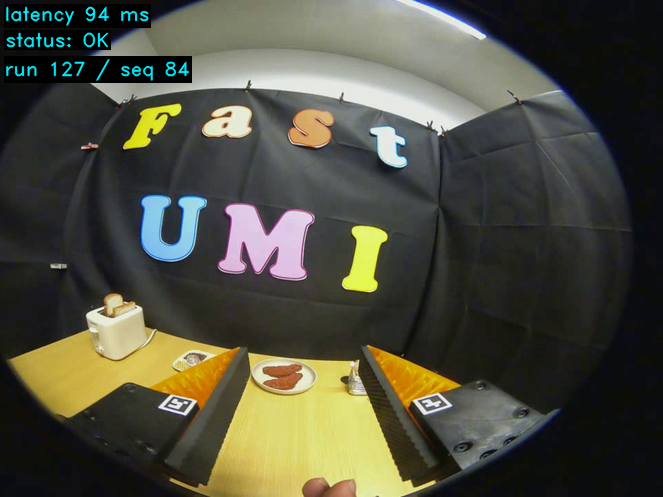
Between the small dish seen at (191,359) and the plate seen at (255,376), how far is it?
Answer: Roughly 0.217 m.
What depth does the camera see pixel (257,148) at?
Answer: Somewhere near 0.818 m.
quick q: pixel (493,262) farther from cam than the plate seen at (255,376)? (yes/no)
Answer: Yes.
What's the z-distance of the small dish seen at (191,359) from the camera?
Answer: The camera is 0.520 m from the small dish seen at (191,359).
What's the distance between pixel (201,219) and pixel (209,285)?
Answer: I get 0.300 m.
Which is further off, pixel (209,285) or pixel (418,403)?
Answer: Pixel (209,285) is further away.
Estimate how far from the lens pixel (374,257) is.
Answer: About 0.900 m from the camera.
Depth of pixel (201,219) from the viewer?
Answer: The camera is 0.770 m from pixel (201,219).
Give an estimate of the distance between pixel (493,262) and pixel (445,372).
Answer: They're about 0.555 m apart.
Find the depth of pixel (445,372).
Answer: Its depth is about 0.739 m.
